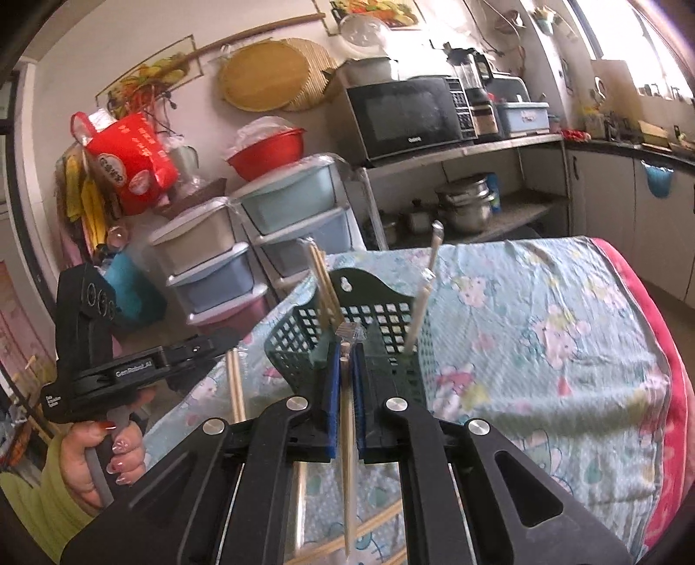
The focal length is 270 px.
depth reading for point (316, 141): 39.4 inches
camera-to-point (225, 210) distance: 30.0 inches
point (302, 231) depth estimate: 31.2 inches
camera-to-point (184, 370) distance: 6.1 inches
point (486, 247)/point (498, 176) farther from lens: point (498, 176)
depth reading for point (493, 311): 14.3 inches
